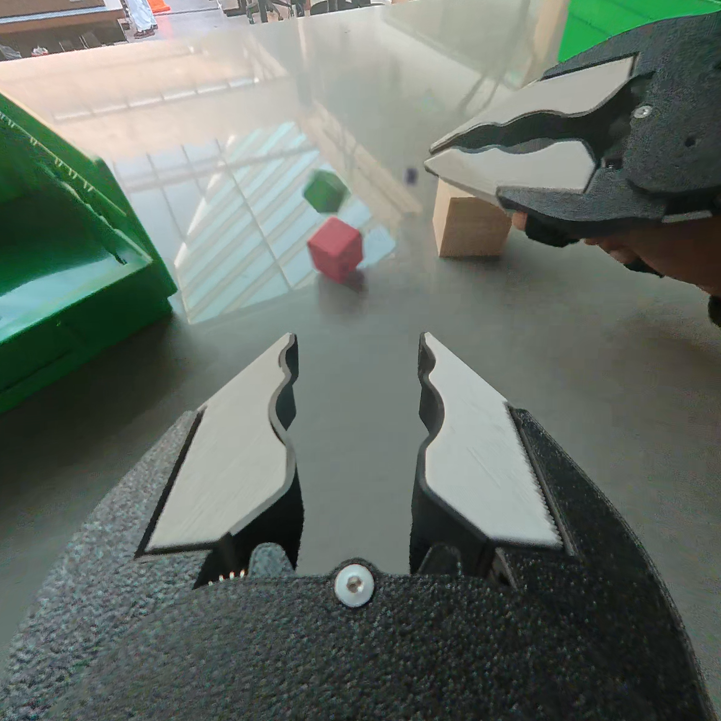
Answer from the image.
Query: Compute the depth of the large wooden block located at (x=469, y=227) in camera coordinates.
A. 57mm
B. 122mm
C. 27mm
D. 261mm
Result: D
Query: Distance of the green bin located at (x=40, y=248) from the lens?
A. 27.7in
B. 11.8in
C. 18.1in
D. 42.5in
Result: B
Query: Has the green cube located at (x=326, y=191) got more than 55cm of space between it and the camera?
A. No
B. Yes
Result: A
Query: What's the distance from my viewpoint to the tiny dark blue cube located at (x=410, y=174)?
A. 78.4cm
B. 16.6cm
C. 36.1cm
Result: C
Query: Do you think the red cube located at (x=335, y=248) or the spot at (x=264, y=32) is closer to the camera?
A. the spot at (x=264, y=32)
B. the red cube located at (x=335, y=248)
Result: B
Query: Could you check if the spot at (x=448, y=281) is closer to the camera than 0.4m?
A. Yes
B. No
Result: A
